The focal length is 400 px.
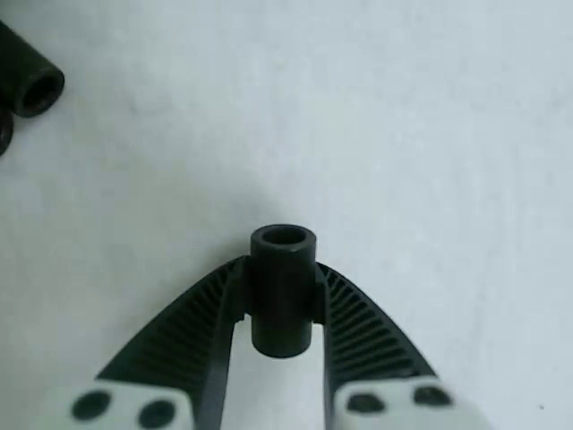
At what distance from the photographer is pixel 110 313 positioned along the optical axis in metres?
0.13

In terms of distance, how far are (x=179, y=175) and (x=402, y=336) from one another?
0.08m

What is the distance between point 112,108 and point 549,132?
0.14m

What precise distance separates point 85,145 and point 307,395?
0.11 m

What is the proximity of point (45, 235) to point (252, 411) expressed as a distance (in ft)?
0.29

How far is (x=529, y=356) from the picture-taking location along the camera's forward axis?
140mm

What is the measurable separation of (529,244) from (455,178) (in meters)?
0.03

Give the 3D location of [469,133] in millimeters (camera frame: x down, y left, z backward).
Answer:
(-27, -58, -135)

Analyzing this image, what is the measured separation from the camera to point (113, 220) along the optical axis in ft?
0.43

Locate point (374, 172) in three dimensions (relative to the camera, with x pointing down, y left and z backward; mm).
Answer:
(-14, -27, -134)

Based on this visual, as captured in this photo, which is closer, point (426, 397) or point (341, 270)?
point (426, 397)

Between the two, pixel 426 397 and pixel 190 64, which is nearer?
pixel 426 397

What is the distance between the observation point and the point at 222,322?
3.90 inches

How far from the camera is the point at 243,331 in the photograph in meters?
0.14

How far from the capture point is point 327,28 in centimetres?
13.1

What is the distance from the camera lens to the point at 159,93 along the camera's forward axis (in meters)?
0.13

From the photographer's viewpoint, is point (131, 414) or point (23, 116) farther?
point (23, 116)

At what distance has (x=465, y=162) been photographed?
136 millimetres

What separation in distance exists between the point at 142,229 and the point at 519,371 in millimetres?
136

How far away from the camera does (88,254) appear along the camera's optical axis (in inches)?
5.16

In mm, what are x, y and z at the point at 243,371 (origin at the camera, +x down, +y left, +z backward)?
(52, 17, -135)
